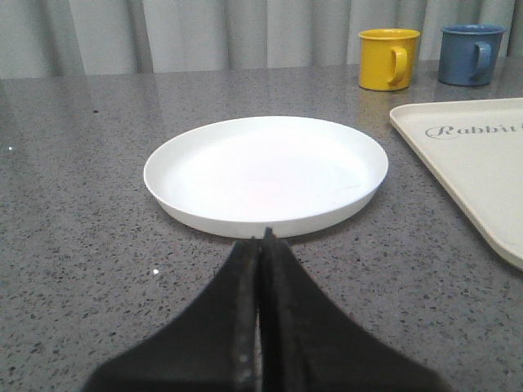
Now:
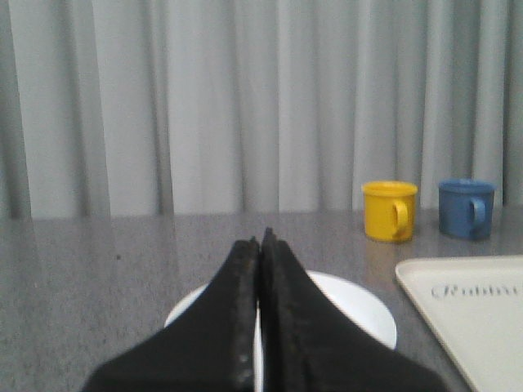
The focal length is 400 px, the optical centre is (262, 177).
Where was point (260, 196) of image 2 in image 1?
[246, 51]
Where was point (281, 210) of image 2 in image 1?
[270, 65]
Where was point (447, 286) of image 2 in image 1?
[442, 127]
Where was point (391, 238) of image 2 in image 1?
[386, 86]
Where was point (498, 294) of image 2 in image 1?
[496, 132]
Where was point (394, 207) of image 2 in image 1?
[392, 52]
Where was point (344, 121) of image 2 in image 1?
out of view
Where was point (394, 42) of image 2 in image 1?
out of view
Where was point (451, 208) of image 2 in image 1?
[454, 53]
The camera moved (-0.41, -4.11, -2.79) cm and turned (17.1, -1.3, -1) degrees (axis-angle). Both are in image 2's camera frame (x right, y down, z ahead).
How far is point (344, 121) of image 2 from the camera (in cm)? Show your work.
In image 1: out of view, so can't triangulate
Estimated depth ≈ 75.4 cm
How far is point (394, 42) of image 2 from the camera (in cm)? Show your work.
In image 1: out of view, so can't triangulate
Estimated depth ≈ 73.7 cm
